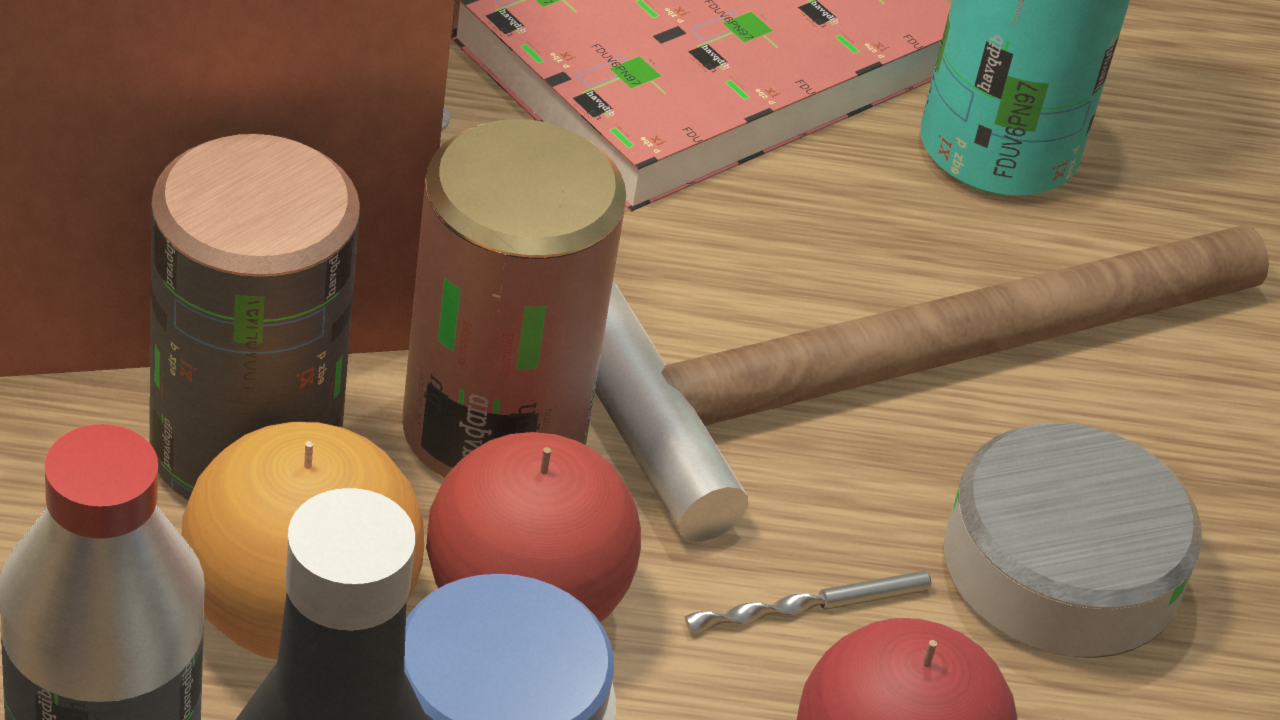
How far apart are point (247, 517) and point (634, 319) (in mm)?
199

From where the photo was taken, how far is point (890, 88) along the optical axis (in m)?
1.192

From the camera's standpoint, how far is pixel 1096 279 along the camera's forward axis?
1094mm

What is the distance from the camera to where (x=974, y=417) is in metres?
1.069

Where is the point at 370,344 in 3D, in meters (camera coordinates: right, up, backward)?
(-0.098, 0.006, -1.051)

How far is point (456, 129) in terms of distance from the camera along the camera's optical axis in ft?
3.763

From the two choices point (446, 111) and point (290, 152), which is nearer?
point (290, 152)

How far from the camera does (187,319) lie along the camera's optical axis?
0.927 meters

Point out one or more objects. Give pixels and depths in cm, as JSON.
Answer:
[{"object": "can", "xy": [247, 296], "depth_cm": 91.2}]

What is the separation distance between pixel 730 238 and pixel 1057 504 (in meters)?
0.193

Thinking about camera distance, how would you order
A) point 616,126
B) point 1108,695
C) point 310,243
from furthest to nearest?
point 616,126 → point 1108,695 → point 310,243

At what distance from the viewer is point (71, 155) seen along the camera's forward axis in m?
0.957

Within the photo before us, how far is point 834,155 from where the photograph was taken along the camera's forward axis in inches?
45.86

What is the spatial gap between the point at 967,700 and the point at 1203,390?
9.80 inches

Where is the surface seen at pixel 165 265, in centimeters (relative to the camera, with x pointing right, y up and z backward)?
(-15.1, 3.0, -92.1)

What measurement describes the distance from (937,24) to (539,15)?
0.544 ft

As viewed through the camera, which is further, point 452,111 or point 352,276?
point 452,111

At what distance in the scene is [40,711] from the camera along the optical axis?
815mm
